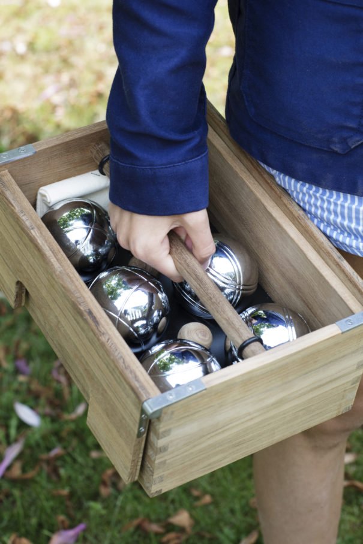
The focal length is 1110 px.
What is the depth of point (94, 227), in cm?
101.3
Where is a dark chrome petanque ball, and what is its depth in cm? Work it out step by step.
Position in the image: (224, 276)
Opposite edges: (186, 309), (248, 253)
Size in pixels = √((248 − 186)² + (309 − 253)²) = 84 px
True size ≈ 7.5 cm
Distance from the camera = focal length × true size ÷ size in pixels = 1110 × 7.5 ÷ 84 = 99.1 cm
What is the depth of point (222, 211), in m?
1.068
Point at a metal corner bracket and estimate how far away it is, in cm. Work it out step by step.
Position in the image: (166, 401)
Opposite edges: (138, 422), (201, 380)
Size in pixels = √((201 − 138)² + (422 − 380)²) = 76 px
True size ≈ 5.6 cm
Distance from the camera = focal length × true size ÷ size in pixels = 1110 × 5.6 ÷ 76 = 81.8 cm
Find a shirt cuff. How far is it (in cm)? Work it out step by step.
Position in the image: (160, 186)
Opposite edges: (110, 187), (207, 186)
Size in pixels = √((207 − 110)² + (187 − 186)²) = 97 px
True size ≈ 7.8 cm
Distance from the camera = focal length × true size ÷ size in pixels = 1110 × 7.8 ÷ 97 = 89.3 cm
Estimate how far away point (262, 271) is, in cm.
103.4
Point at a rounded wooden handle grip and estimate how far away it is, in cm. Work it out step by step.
Position in the image: (212, 296)
Opposite edges: (168, 234), (255, 354)
Size in pixels = √((255 − 168)² + (354 − 234)²) = 148 px
True size ≈ 12.2 cm
Distance from the camera = focal length × true size ÷ size in pixels = 1110 × 12.2 ÷ 148 = 91.5 cm
